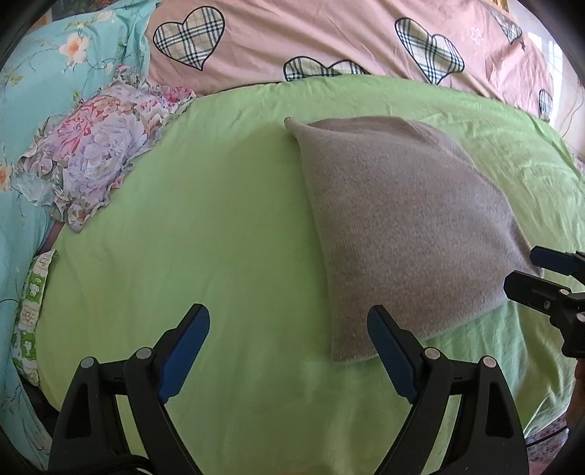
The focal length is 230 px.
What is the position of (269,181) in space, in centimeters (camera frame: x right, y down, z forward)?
(-2.2, -7.7, 26.2)

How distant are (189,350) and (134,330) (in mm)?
144

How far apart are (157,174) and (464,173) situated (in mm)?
433

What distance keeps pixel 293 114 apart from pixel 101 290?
0.405 m

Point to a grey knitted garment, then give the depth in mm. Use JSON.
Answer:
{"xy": [399, 223], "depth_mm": 151}

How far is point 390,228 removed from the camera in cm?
15.0

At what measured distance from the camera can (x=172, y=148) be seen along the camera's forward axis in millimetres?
362

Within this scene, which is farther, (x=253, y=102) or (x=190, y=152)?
(x=253, y=102)

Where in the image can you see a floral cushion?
[99,146]

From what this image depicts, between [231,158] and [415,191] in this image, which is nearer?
[415,191]

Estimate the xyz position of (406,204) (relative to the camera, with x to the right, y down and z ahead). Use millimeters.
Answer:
(93, -32, 158)

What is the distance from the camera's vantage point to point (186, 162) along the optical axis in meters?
0.323

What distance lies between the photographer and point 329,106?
14.23 inches

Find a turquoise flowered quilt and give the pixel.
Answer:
(55, 66)

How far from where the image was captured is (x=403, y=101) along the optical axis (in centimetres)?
36.2

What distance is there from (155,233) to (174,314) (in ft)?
0.382

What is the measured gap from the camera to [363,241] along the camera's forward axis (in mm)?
148

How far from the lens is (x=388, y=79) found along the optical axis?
1.275 ft

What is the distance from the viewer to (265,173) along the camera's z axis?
272 millimetres

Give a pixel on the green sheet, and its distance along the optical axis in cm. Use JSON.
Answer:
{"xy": [219, 238], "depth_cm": 22.5}
